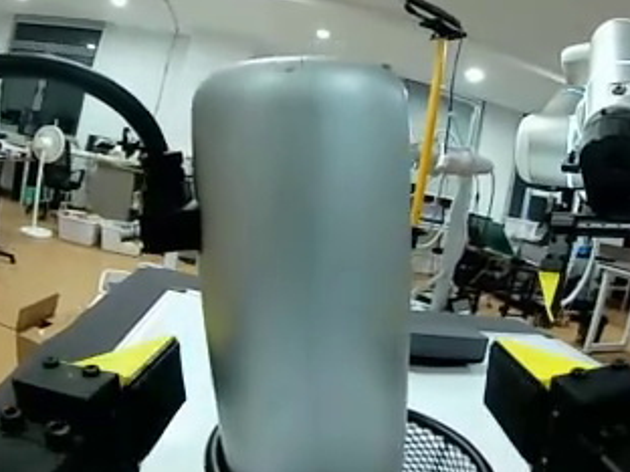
distance from camera to the probe at <301, 291>? No need to be exact. Answer: It's roughly 82 millimetres from the lens.
Distance from camera to point <281, 91>: does it exceed 30 millimetres? Answer: Yes.
Figure out the depth difference between point <604, 297> and the closer point <372, 249>
No need to be exact. Answer: Roughly 2762 millimetres.
Determine whether point <305, 468> is positioned at a distance of less than 200 millimetres from the camera. Answer: Yes.
Give me the range from the camera to point <21, 273>. No need to be exact. Answer: That's 2290 millimetres.
